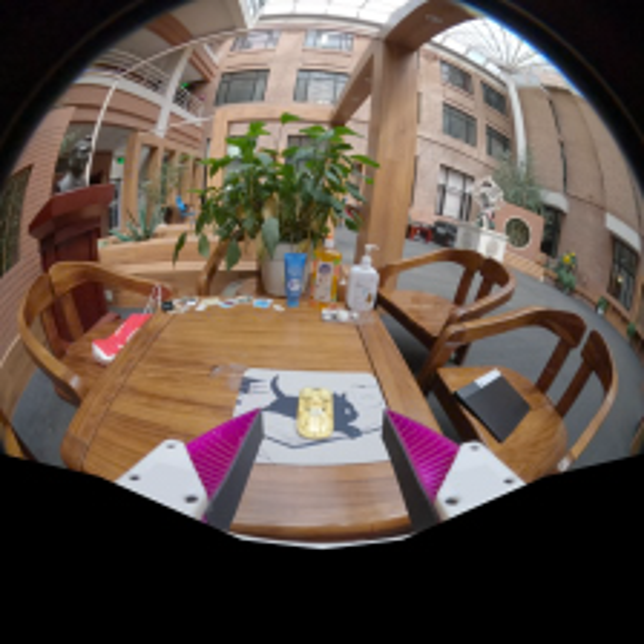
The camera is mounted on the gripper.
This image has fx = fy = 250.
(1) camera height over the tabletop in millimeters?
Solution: 315mm.
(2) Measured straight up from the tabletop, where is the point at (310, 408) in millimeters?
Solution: 15mm.
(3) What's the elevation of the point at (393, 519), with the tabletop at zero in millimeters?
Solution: 0mm.
